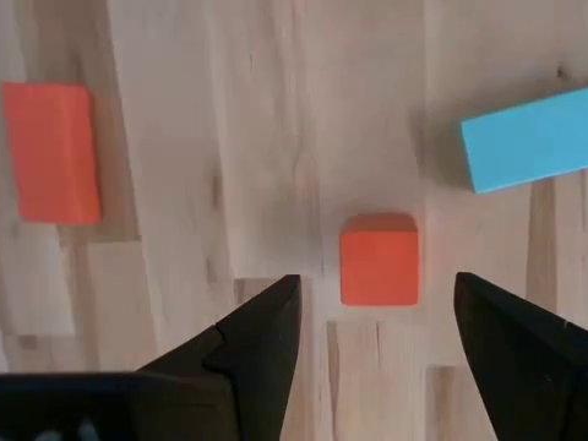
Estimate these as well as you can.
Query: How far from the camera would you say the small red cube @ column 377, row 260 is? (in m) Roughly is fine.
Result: The camera is 0.15 metres from the small red cube @ column 377, row 260.
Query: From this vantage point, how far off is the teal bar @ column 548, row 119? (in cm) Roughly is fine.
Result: About 15 centimetres.
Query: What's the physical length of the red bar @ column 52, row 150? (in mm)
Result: About 60 millimetres.
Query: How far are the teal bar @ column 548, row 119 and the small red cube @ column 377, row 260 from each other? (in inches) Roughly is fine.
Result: I'd say 3 inches.
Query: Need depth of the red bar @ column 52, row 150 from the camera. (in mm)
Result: About 170 millimetres.
